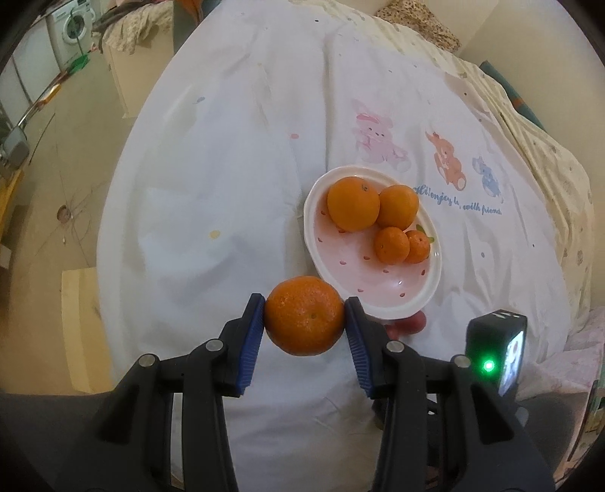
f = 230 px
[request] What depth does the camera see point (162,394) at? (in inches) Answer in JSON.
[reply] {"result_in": 2.1}
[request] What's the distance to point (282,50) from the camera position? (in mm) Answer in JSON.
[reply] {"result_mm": 354}
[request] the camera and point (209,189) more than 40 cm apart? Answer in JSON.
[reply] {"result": false}
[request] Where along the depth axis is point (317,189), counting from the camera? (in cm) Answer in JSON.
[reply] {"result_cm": 25.8}
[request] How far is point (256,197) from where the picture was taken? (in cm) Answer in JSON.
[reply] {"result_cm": 24.0}
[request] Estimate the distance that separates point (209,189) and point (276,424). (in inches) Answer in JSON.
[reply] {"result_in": 9.3}
